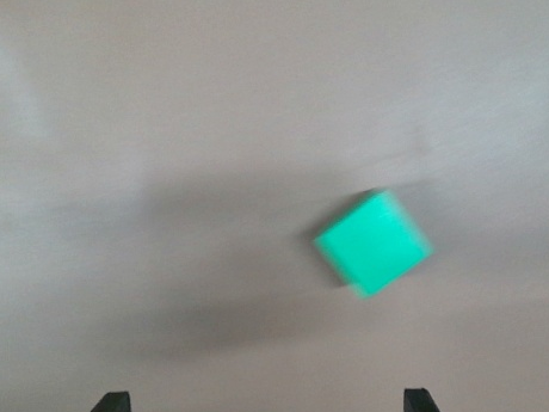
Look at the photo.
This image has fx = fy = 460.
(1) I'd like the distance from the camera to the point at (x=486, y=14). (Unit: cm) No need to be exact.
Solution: roughly 31 centimetres
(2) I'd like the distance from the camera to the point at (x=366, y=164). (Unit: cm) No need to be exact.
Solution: roughly 32 centimetres
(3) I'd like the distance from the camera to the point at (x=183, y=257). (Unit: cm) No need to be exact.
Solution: roughly 35 centimetres
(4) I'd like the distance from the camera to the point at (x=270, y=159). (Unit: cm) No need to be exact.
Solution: roughly 33 centimetres
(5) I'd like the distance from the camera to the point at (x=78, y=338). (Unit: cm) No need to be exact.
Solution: roughly 36 centimetres
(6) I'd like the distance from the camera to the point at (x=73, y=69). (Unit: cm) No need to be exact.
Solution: roughly 35 centimetres
